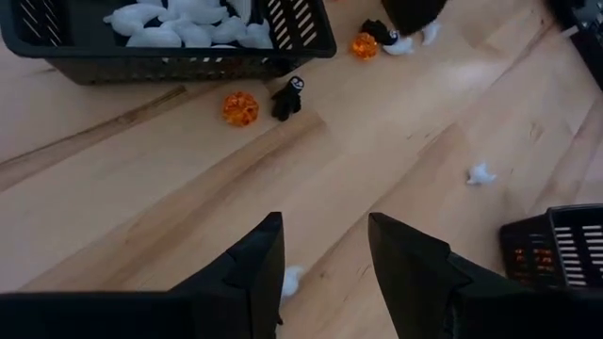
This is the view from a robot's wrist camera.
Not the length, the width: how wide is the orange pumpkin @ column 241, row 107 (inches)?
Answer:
1 in, roughly.
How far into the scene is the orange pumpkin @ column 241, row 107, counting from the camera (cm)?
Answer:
It's about 20 cm away.
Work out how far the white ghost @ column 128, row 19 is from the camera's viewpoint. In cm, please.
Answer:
Approximately 18 cm.
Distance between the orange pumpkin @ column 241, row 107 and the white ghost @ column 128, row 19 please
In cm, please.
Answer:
Just about 8 cm.
